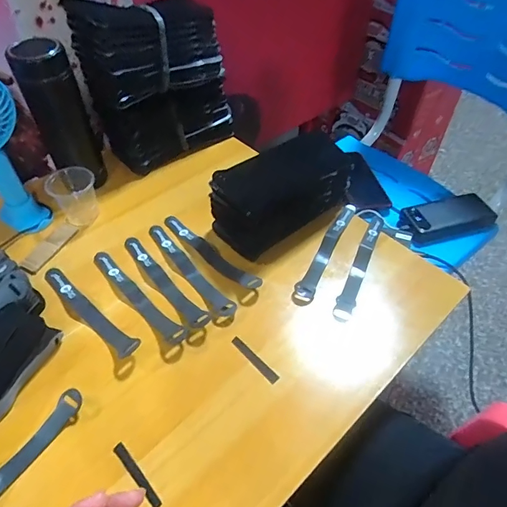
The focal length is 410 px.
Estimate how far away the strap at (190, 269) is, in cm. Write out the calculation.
Edges: (149, 231), (231, 316)
Actual size: about 15.3 cm
Apparent size = sqrt((231 - 149)^2 + (316 - 231)^2) = 118 px
Distance from the camera = focal length * actual size / apparent size = 410 * 15.3 / 118 = 53.2 cm
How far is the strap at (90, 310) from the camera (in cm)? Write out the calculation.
Edges: (45, 274), (133, 352)
Actual size: about 14.0 cm
Apparent size = sqrt((133 - 45)^2 + (352 - 274)^2) = 118 px
Distance from the camera = focal length * actual size / apparent size = 410 * 14.0 / 118 = 48.6 cm
